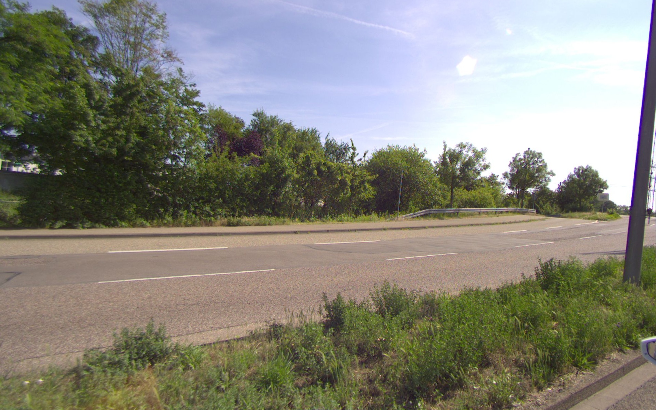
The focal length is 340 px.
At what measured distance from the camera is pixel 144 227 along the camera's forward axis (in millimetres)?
13672

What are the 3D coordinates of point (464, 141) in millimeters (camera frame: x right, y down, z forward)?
(11802, -5565, 29599)

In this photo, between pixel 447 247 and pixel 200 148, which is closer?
pixel 447 247

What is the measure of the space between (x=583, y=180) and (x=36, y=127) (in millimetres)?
68574

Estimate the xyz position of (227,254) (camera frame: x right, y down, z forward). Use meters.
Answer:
(-2.53, 1.11, 8.29)

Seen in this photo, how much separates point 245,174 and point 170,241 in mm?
7729

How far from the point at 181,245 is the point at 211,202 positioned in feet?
24.1

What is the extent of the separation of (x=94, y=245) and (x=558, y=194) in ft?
256

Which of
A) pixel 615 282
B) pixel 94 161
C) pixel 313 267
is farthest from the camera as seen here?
pixel 94 161

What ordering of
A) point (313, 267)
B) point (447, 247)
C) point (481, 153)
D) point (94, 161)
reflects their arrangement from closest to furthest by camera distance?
point (313, 267) → point (447, 247) → point (94, 161) → point (481, 153)

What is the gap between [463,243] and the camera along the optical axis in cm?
1166

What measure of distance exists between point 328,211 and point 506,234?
43.7 ft

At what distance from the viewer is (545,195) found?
66.5m

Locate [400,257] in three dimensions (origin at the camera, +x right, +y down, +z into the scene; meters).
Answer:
(1.79, 1.24, 8.65)

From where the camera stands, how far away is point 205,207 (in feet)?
53.4

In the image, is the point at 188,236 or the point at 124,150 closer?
the point at 188,236

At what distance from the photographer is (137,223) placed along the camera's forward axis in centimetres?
1469

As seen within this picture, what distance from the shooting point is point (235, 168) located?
17.8 meters

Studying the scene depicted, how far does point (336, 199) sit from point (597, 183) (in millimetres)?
53152

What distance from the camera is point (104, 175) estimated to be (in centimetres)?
1401

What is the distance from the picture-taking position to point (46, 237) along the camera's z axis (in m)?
10.4

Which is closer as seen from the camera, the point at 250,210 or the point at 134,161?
the point at 134,161

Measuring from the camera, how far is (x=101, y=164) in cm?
1387
